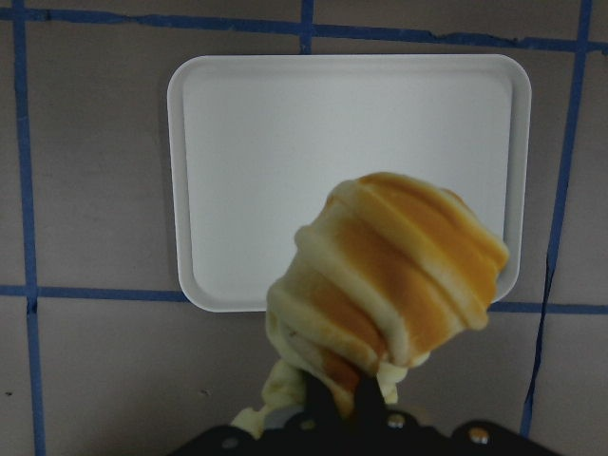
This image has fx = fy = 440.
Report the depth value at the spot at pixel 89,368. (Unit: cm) 41.7
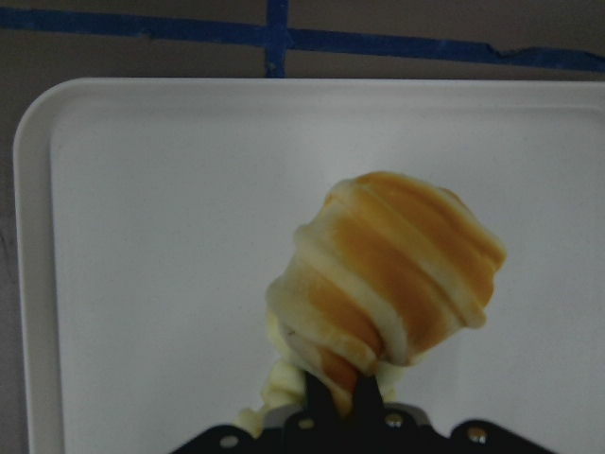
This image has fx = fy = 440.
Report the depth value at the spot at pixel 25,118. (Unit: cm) 19.3
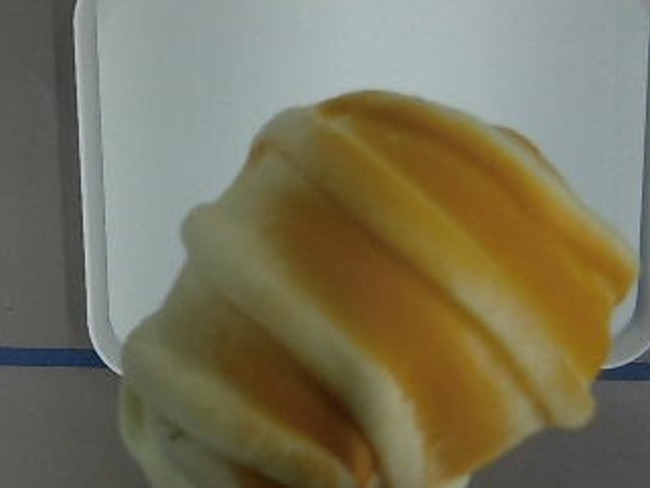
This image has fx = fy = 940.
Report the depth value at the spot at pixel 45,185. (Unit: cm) 47.7
